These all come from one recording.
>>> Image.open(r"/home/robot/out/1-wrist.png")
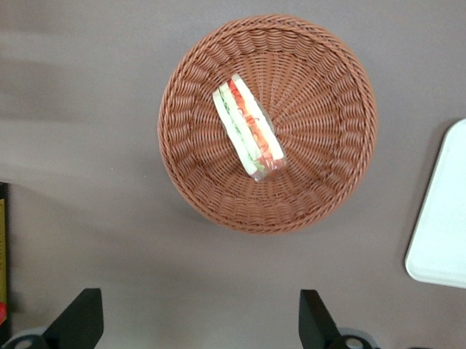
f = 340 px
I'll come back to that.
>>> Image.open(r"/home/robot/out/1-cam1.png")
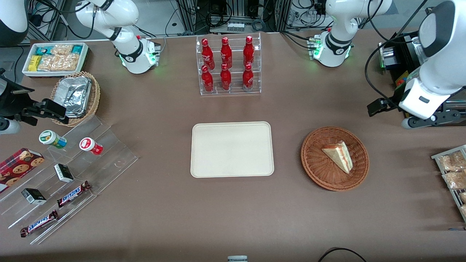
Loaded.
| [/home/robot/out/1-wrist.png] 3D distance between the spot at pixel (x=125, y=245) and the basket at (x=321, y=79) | 40.6 cm |
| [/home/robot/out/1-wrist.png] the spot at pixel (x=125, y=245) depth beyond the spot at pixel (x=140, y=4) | 8.3 cm |
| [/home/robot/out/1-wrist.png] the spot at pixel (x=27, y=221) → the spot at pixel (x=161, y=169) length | 25.1 cm |
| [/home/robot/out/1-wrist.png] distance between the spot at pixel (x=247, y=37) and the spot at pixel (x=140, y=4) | 16.5 cm |
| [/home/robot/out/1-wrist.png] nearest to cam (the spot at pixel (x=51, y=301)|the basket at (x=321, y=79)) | the basket at (x=321, y=79) |
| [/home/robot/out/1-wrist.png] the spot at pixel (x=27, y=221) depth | 55.5 cm |
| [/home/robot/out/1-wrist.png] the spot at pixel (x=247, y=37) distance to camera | 44.2 cm |
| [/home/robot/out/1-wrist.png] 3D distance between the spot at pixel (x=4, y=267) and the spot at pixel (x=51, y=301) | 9.9 cm |
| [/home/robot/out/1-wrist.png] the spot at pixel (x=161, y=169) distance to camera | 52.7 cm |
